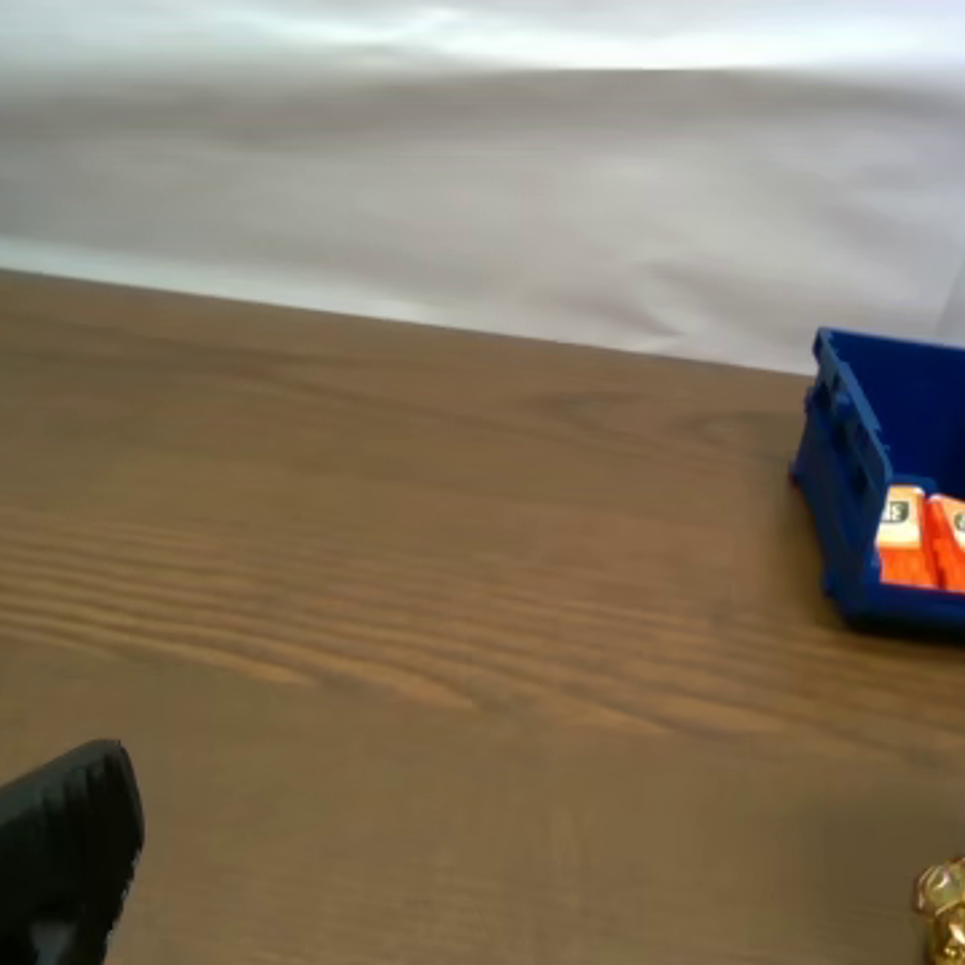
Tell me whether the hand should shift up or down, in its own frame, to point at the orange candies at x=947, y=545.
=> down
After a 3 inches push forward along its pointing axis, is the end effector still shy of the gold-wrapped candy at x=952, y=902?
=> yep
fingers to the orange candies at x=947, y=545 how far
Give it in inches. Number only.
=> 13.8
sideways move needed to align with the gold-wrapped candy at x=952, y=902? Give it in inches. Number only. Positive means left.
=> -4.7
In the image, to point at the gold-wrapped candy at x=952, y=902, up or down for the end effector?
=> down
